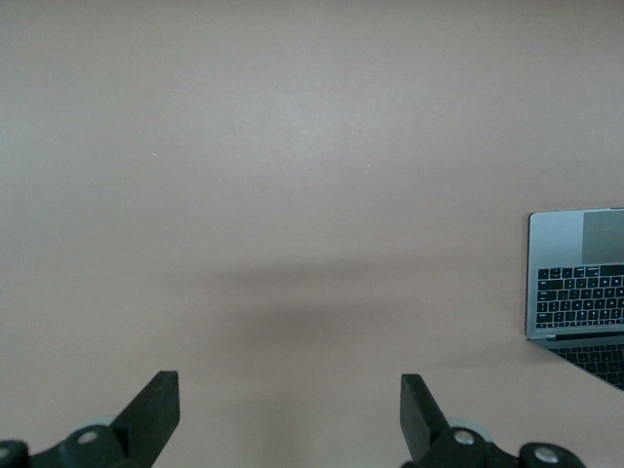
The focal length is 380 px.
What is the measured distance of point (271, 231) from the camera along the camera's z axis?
59.4 cm

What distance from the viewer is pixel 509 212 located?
1.946 ft

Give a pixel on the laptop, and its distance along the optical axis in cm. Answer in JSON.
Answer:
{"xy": [579, 293], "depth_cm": 60.9}

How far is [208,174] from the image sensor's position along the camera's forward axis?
1.904 feet

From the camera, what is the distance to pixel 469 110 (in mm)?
569

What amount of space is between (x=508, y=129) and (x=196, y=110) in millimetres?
475

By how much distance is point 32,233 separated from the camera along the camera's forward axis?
59.2 centimetres

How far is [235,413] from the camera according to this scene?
64.0cm

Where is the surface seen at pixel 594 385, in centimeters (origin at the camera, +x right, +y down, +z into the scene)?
(47.6, 25.1, 63.8)

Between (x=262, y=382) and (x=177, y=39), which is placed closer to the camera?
(x=177, y=39)

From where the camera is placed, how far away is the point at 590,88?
1.855 ft

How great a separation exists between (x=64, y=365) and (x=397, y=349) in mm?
555

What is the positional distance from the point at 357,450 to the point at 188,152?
0.572 m

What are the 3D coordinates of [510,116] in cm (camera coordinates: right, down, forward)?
(29.7, -18.5, 57.1)

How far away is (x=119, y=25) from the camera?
0.546 m

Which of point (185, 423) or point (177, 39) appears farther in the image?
point (185, 423)

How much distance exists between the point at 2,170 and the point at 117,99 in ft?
0.695

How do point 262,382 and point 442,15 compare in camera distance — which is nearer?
point 442,15
